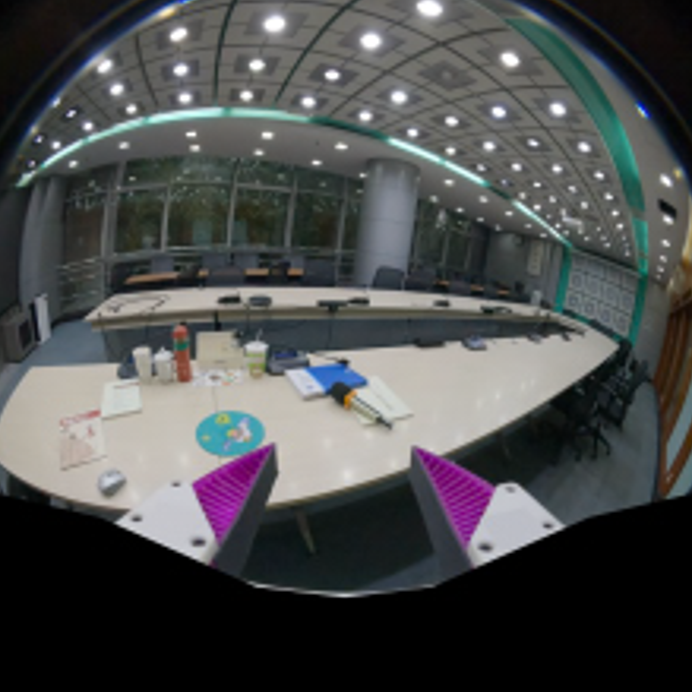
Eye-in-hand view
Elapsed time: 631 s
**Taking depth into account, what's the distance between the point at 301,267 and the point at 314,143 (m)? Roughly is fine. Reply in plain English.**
approx 2.4 m

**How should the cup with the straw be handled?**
Grip it gently around the sides and keep it upright so it doesn't spill.

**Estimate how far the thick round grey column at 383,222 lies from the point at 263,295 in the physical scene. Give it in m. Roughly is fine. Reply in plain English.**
I'd say 2.8 m.

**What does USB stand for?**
Universal Serial Bus

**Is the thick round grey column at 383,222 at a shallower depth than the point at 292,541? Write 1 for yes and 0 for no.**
0

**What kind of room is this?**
It is a large conference room with long, pale tables.

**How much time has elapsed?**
The elapsed time is 631 s.

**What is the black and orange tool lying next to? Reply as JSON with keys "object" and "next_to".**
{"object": "black and orange tool", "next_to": "blue folder"}

